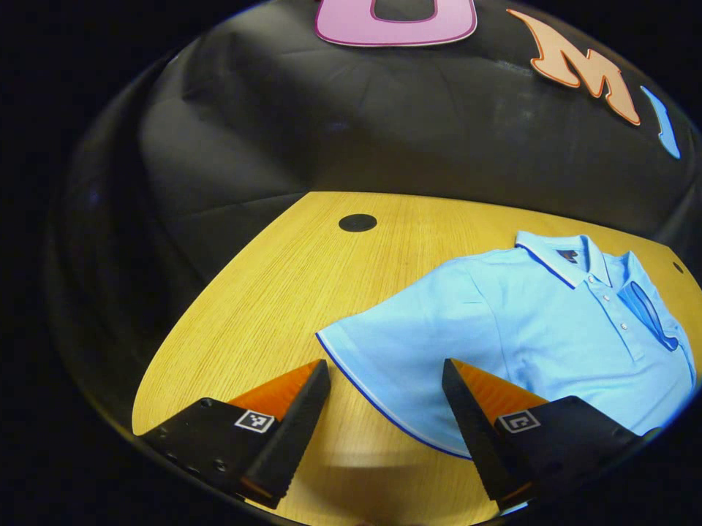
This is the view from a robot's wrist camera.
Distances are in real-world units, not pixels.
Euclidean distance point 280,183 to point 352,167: 143 mm
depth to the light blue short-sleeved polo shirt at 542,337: 136 mm
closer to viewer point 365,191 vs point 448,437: Point 448,437
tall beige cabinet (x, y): Not in the image
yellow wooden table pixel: 271,292
